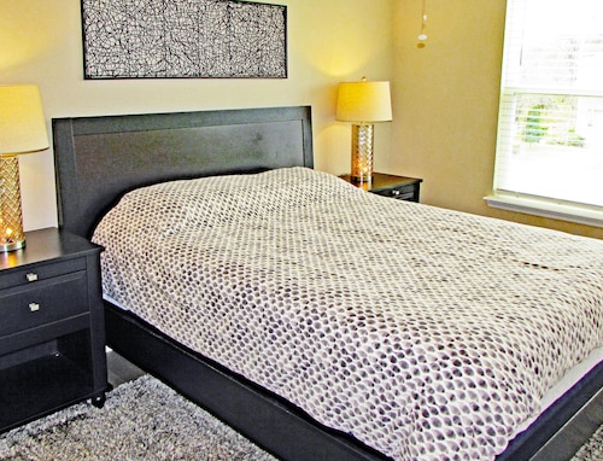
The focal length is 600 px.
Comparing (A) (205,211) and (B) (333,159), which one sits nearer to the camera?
(A) (205,211)

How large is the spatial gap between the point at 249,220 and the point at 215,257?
23.0 inches

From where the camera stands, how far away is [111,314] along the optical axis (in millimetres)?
2949

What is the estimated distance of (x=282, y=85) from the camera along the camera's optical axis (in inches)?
155

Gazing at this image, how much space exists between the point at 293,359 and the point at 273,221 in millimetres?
1113

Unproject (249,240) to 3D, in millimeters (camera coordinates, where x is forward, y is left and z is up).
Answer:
(2670, 232, -45)

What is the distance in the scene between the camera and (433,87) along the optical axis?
446 cm

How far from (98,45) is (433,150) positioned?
2596 mm

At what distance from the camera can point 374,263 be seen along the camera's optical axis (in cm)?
240

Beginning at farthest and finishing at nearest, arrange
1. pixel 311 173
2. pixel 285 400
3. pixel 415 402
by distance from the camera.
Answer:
pixel 311 173, pixel 285 400, pixel 415 402

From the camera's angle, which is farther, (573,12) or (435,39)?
(435,39)

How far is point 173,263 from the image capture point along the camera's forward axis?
99.5 inches

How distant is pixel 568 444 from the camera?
2044 millimetres

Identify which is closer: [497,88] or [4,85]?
[4,85]

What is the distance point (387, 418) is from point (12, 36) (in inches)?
92.1

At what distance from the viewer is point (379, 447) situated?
5.81ft

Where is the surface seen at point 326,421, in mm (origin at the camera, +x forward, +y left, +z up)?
(1915, -79, -604)

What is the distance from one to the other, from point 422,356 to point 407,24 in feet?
11.5

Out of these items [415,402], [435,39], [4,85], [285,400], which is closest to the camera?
[415,402]

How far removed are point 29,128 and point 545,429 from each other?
88.3 inches

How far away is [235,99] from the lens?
3.66 m

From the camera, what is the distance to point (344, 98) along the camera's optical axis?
412 centimetres

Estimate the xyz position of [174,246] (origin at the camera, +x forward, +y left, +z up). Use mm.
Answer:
(2619, 552, -70)
